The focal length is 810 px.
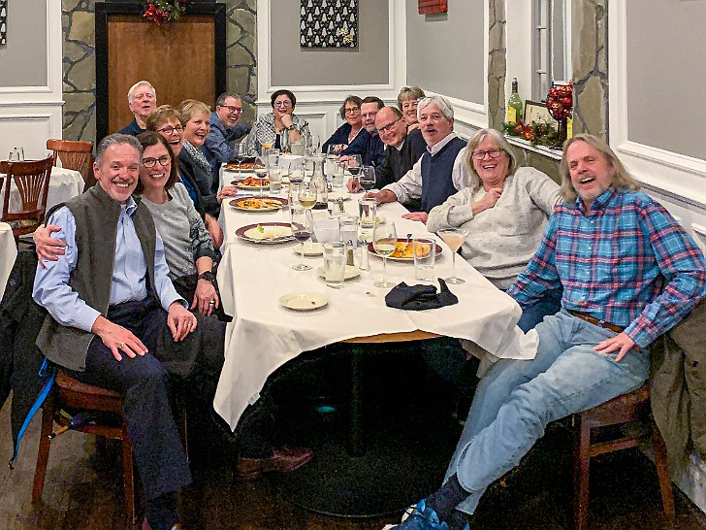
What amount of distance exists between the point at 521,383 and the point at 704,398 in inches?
20.8

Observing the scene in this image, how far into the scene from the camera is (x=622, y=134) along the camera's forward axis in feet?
10.6

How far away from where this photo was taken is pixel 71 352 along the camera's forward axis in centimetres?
248

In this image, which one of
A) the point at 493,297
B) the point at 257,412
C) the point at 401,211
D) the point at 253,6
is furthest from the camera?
the point at 253,6

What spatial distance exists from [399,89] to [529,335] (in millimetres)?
5877

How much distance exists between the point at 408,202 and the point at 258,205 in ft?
3.05

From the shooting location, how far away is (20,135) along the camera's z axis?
721 cm

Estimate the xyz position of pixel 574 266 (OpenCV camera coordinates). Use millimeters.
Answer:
(744, 5, 2709)

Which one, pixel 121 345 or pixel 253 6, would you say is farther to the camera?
pixel 253 6

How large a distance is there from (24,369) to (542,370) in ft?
5.35

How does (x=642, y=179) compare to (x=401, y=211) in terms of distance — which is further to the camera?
(x=401, y=211)

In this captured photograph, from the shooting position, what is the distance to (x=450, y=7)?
19.5ft

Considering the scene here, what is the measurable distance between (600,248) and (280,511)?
4.41 feet

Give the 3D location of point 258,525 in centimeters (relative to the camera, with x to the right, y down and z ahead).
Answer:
(-30, 82, 253)

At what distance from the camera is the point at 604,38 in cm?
332

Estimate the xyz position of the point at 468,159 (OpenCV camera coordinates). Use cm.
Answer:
(49, -45, 343)

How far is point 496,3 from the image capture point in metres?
4.87

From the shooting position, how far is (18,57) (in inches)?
281

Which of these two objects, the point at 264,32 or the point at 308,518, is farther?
the point at 264,32

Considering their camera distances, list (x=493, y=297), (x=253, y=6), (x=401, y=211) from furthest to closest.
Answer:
(x=253, y=6) > (x=401, y=211) > (x=493, y=297)

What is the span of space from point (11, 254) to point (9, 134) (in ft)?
13.5

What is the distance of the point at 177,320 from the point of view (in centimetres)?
272

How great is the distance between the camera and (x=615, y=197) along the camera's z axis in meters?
2.63
